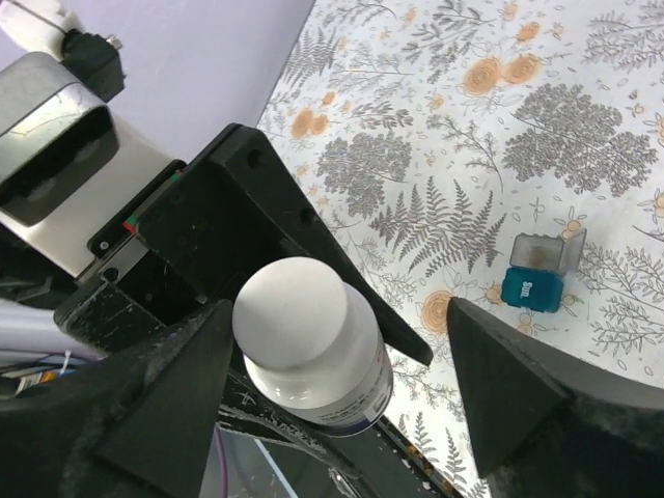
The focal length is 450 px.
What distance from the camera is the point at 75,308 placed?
146mm

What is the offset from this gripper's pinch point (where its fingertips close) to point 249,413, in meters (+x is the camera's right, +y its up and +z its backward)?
(-0.034, -0.043, -0.023)

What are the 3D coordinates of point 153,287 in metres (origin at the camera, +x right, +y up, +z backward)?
(-0.072, -0.016, -0.182)

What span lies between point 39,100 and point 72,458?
10.2 cm

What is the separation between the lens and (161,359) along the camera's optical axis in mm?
94

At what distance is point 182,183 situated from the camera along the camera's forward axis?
0.560 ft

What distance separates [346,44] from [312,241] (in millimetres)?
516

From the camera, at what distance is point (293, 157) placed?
640 millimetres

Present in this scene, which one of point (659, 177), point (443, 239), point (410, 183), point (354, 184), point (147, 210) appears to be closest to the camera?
point (147, 210)

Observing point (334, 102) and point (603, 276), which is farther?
point (334, 102)

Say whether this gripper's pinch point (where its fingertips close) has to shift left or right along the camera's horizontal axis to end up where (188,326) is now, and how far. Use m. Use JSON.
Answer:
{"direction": "left", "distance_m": 0.040}

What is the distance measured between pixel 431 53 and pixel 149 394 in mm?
505

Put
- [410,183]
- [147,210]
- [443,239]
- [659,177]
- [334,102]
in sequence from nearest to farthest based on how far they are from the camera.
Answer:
[147,210], [659,177], [443,239], [410,183], [334,102]

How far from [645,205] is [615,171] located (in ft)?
0.116

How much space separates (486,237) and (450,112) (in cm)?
14.6

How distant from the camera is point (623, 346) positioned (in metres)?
0.303

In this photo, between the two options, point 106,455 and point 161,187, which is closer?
point 106,455

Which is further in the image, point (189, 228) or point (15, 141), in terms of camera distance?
point (189, 228)

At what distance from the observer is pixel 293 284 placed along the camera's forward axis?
14.5 centimetres

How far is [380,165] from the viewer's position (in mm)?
514

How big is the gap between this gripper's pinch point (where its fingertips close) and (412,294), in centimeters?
30.0

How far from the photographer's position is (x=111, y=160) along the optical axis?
0.164 metres

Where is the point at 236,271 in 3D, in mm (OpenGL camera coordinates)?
(-42, -10, -199)

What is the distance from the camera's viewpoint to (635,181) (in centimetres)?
32.3

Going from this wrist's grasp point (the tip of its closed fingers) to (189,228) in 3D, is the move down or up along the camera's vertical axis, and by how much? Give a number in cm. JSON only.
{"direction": "up", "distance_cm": 2.8}

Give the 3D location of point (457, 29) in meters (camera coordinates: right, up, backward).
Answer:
(0.136, 0.239, -0.484)

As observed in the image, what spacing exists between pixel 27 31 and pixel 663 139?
37.8 centimetres
